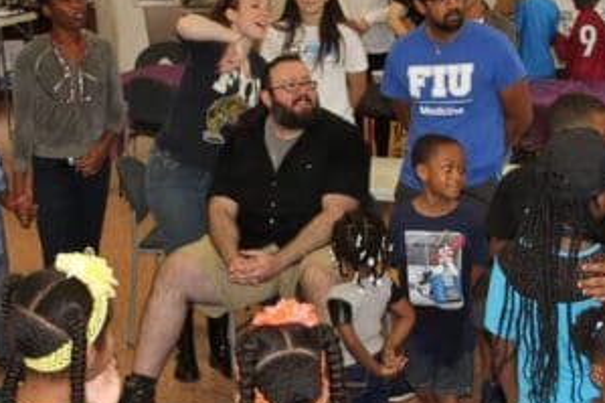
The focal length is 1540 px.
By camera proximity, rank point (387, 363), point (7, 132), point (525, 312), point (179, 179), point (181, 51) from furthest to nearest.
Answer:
1. point (7, 132)
2. point (181, 51)
3. point (179, 179)
4. point (387, 363)
5. point (525, 312)

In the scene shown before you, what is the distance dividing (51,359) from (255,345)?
1.27 feet

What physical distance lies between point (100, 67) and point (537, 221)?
3.04 metres

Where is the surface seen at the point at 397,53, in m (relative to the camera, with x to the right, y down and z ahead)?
(0.35, -0.54, 5.65)

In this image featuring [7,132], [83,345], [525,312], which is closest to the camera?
[83,345]

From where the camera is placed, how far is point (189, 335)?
6.40 metres

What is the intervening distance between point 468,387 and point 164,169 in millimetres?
1696

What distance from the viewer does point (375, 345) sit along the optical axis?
4948 mm

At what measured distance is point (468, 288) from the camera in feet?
16.5

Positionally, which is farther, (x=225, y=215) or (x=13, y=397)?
(x=225, y=215)

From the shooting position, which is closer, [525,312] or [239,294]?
[525,312]

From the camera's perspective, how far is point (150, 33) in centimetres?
1275

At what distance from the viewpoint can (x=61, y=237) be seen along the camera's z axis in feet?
20.9

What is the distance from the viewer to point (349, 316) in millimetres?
4866

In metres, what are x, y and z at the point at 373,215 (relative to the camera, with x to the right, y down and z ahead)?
(0.24, 0.05, 5.18)

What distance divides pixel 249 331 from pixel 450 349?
2140 mm

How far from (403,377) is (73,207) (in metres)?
1.66

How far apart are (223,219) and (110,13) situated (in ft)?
29.0

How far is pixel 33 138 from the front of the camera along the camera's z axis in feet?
20.8

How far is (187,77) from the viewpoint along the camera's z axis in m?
6.07

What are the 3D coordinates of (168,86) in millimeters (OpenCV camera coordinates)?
(-695, -600, 8033)

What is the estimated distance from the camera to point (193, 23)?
5.88 metres

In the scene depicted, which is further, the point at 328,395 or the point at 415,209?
the point at 415,209
